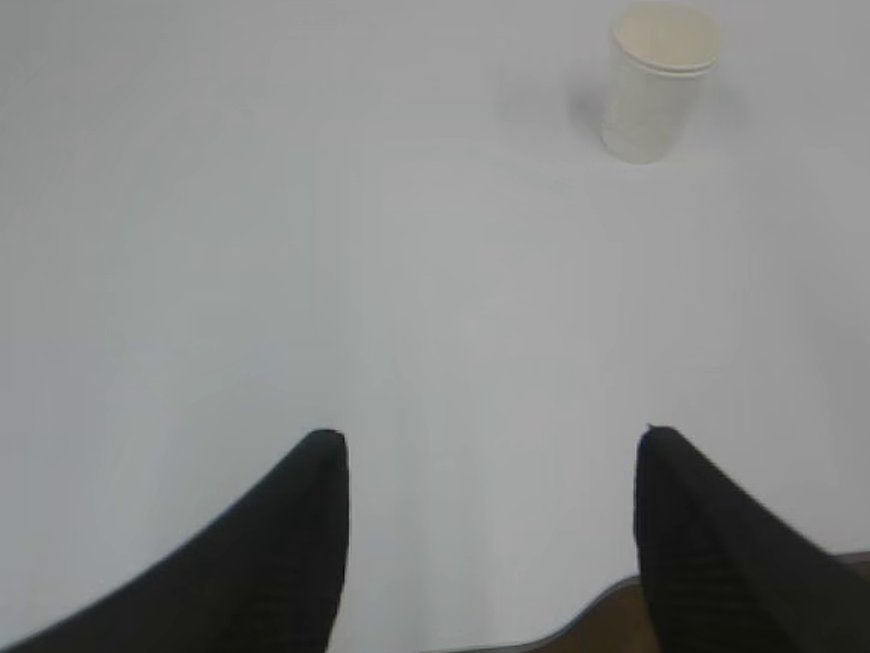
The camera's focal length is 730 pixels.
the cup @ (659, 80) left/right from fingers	right 105 millimeters
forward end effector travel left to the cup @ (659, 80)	366 millimeters
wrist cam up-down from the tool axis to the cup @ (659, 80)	up 30 millimeters
